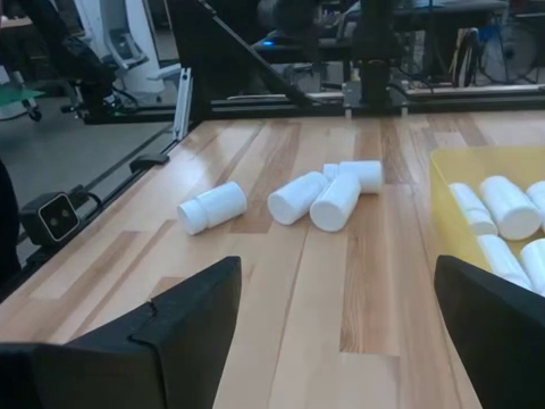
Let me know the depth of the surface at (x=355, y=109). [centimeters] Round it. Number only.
71
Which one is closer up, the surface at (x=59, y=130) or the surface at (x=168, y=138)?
surface at (x=168, y=138)
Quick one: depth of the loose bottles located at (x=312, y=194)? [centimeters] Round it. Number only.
42
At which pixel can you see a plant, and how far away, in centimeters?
no plant in this image
